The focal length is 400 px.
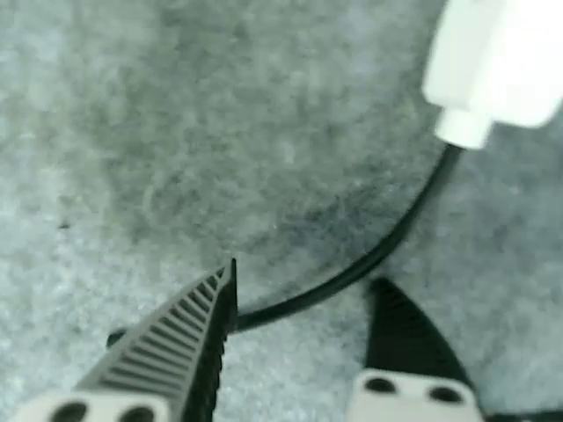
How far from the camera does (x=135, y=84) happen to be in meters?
0.105

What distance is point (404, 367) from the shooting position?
85 millimetres

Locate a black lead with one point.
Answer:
(334,283)

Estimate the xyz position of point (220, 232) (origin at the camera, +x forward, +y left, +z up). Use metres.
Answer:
(0.118, 0.018, -0.006)

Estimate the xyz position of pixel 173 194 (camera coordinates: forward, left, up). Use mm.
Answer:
(115, 31, 5)

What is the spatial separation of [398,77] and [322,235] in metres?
0.048

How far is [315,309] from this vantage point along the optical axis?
12.7 centimetres

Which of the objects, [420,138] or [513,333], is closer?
[420,138]

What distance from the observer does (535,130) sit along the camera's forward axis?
10.7 cm

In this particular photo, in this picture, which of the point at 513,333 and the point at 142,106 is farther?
the point at 513,333

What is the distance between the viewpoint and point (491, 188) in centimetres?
11.3

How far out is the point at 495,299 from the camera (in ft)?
0.409

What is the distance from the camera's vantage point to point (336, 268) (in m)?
0.122

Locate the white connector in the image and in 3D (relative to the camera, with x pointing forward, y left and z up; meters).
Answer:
(497,61), at (0.081, -0.044, 0.030)

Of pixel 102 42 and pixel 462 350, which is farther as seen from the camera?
pixel 462 350

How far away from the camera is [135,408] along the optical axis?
0.230ft

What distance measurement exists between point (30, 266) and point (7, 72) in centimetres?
5.7

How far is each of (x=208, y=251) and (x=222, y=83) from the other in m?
0.049

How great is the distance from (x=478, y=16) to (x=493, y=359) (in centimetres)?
10.7
